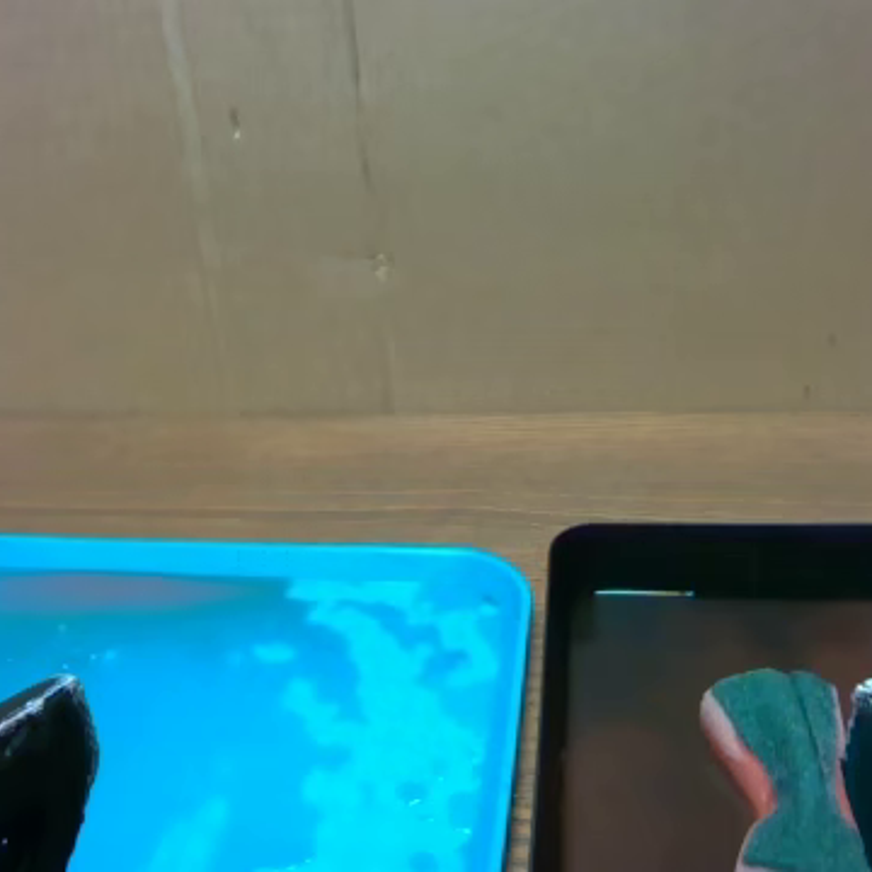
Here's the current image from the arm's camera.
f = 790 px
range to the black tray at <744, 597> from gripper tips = 34 centimetres.
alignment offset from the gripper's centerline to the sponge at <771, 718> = Right 12 centimetres, down 15 centimetres.
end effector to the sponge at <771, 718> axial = 16 centimetres.
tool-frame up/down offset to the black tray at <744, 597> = Down 17 centimetres.
